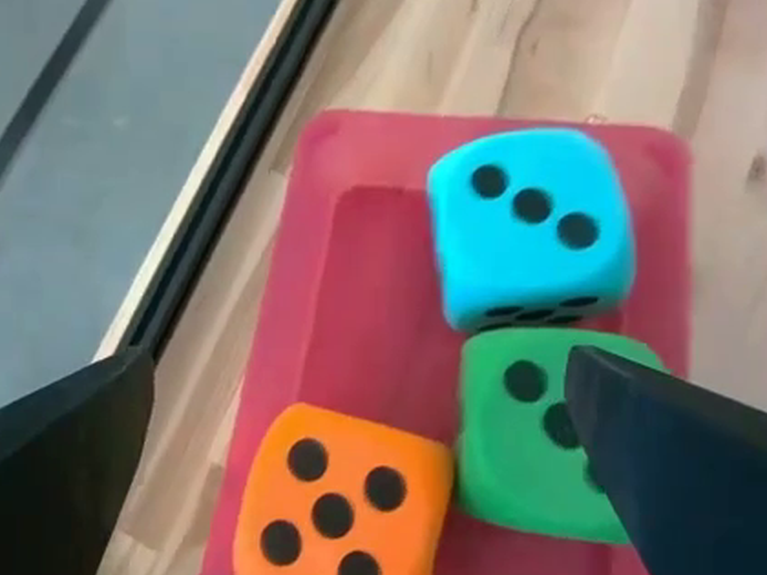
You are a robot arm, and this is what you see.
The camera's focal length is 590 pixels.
What's the forward offset of the bright green die located at (530, 490) from the fingertips along the tool axis, in centimetres? I'd say 8.2 cm.
Please state the horizontal and vertical adjustment that aligns the gripper's axis with the bright green die located at (530, 490). Measure in centimetres. Correction is 7.2 cm to the right and 10.0 cm down.
